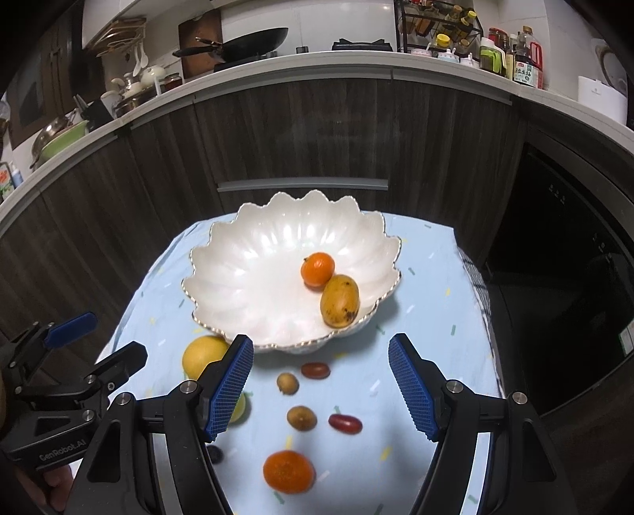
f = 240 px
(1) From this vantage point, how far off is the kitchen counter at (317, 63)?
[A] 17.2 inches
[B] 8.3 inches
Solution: [A] 17.2 inches
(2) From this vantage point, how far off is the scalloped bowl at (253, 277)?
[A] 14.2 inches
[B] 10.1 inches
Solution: [A] 14.2 inches
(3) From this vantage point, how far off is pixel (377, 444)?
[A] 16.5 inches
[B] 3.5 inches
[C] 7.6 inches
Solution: [C] 7.6 inches
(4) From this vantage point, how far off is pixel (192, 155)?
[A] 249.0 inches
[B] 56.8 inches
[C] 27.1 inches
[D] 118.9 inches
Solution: [C] 27.1 inches
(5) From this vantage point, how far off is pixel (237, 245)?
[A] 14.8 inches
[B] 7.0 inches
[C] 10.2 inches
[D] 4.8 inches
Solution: [A] 14.8 inches
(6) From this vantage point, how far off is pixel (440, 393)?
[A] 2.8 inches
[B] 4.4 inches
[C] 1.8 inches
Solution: [A] 2.8 inches
